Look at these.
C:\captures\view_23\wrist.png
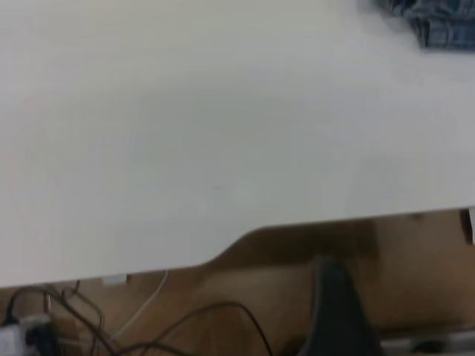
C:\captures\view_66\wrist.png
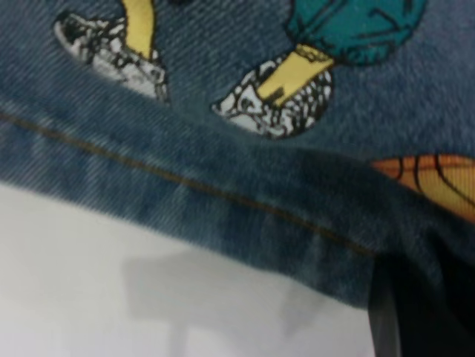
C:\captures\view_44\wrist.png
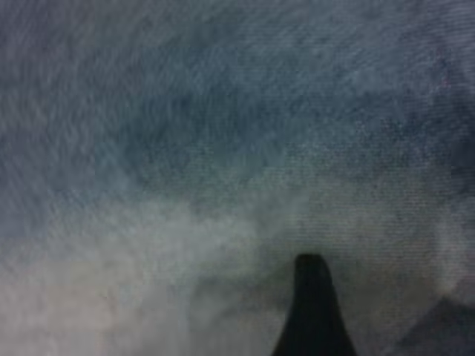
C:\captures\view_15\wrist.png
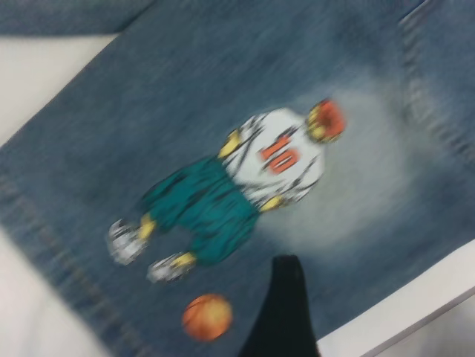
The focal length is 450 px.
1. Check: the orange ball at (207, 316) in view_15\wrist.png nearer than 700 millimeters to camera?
yes
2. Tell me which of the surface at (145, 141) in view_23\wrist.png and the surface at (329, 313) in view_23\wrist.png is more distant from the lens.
surface at (145, 141) in view_23\wrist.png
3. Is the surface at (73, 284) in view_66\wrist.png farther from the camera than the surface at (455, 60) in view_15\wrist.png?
no
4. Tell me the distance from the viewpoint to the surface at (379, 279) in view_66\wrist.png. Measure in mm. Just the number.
119
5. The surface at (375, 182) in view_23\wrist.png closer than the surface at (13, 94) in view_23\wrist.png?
yes
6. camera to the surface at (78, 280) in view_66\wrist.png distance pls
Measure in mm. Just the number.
181
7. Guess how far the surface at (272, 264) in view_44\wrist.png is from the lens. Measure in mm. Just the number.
124
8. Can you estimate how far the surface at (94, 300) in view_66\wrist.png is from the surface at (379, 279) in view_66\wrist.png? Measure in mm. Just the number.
116
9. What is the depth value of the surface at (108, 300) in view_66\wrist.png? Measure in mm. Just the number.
181
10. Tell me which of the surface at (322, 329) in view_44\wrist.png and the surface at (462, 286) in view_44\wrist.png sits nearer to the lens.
surface at (322, 329) in view_44\wrist.png
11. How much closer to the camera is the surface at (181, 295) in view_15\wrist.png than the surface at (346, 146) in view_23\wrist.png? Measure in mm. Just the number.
121
